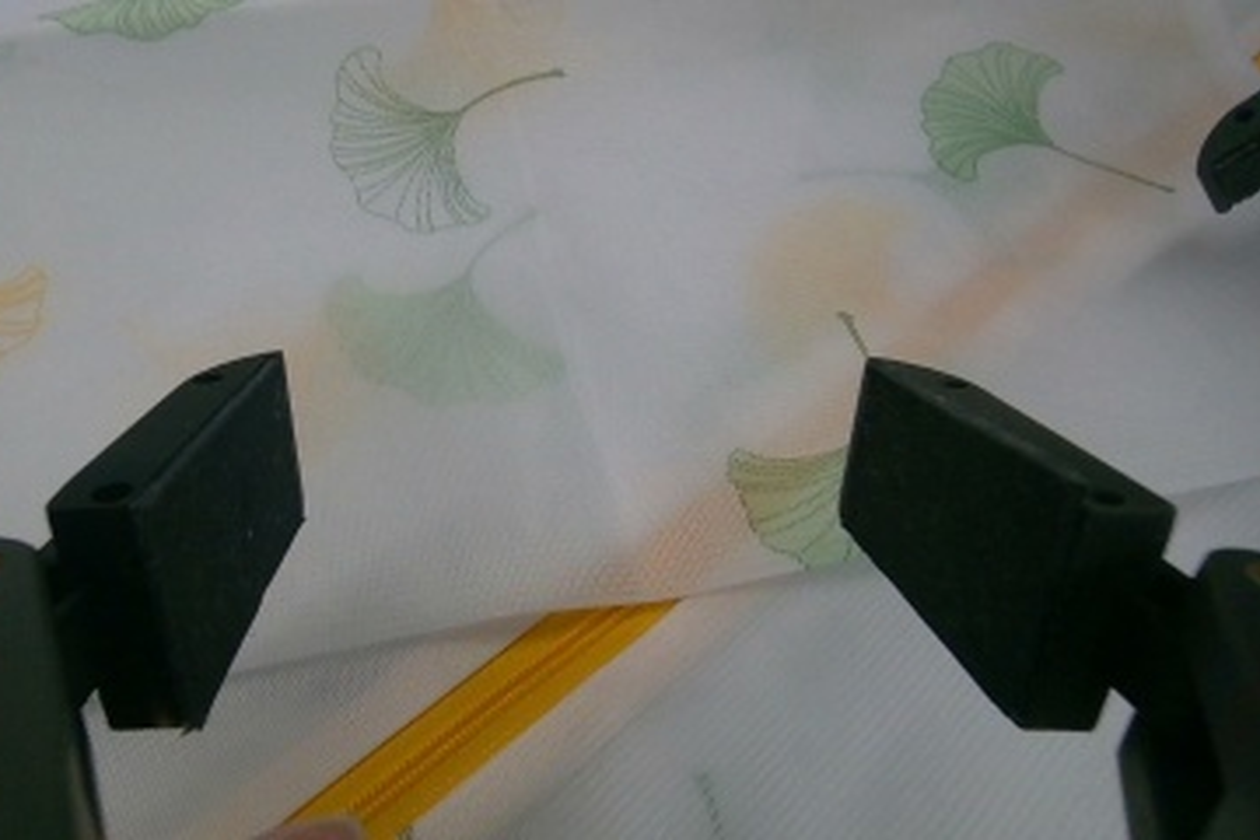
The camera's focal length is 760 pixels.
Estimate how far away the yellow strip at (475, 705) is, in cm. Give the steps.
True span: about 1.2 cm
Edges: (459, 685), (505, 742)
Span in the image = sqrt((505 - 459)^2 + (742 - 685)^2) = 73 px
Depth = focal length * true span / span in the image = 760 * 1.2 / 73 = 12.5 cm
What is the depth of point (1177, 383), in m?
0.158
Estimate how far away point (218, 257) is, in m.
0.179
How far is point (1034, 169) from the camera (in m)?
0.194
